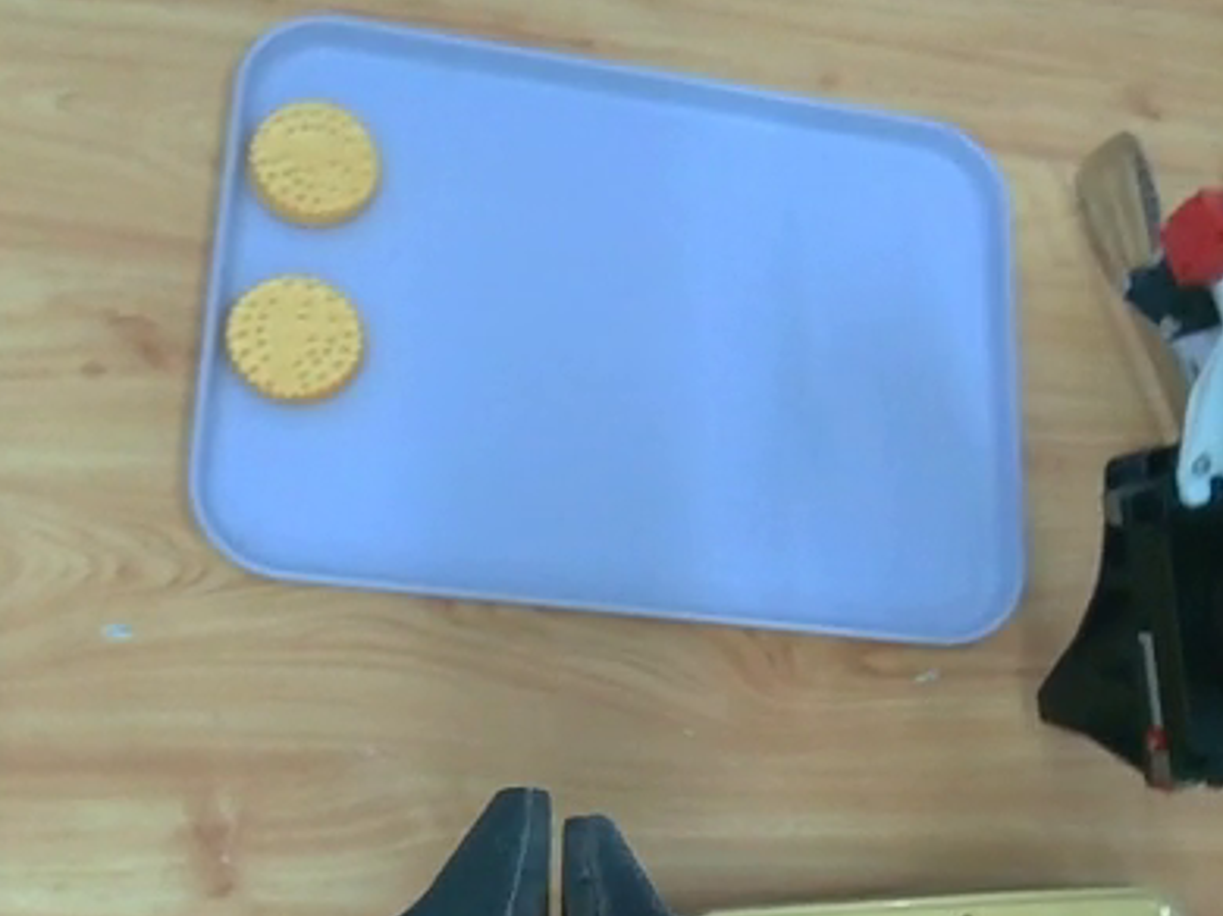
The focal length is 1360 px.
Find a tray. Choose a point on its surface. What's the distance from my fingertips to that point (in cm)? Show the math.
Where the fingertips would meet: at (550, 832), depth ≈ 14.9 cm
Tray: at (666, 421), depth ≈ 50.6 cm
Ahead = object depth − fingertip depth = 50.6 − 14.9 = 35.7 cm
Right of the fingertips ≈ 4.1 cm
Down from the fingertips ≈ -10.9 cm
Total distance = √(ahead² + right² + down²) = √(35.7² + 4.1² + (-10.9)²) = 37.6 cm
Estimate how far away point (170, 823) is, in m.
0.44
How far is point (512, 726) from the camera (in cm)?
47.1
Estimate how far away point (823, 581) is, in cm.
50.6
